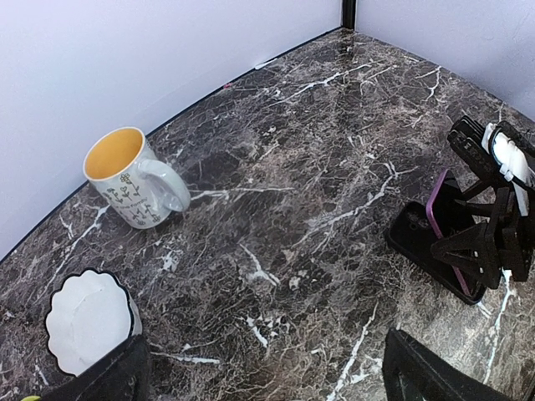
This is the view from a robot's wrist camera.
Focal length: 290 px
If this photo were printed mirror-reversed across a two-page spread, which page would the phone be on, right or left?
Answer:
left
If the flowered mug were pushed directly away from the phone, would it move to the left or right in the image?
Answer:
left
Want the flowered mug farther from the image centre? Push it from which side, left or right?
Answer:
right
